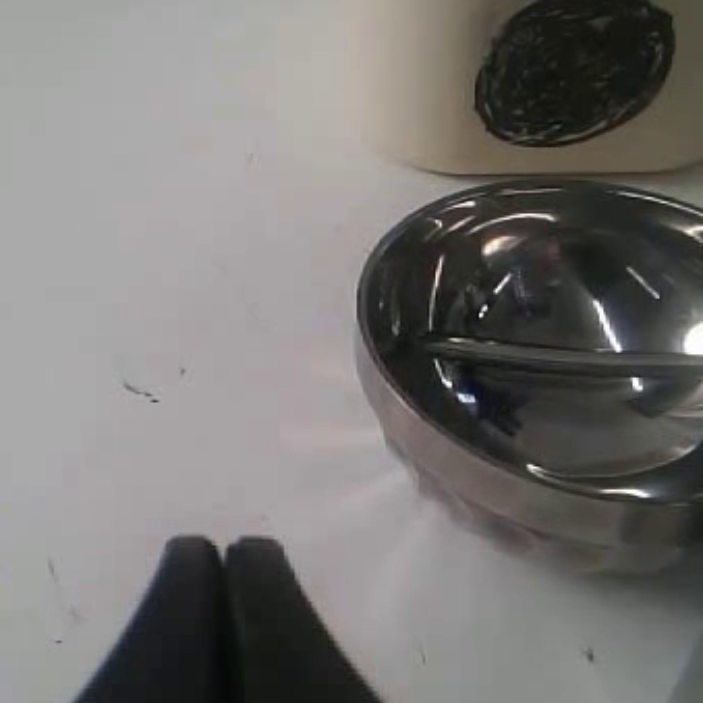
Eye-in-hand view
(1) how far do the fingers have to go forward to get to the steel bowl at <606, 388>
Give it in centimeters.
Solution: Something like 14.5 cm.
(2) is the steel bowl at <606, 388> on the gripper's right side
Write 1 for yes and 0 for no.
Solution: 1
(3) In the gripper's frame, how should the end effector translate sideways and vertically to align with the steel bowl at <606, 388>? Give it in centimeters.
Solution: The gripper should go 10.2 cm to the right and 3.4 cm down.
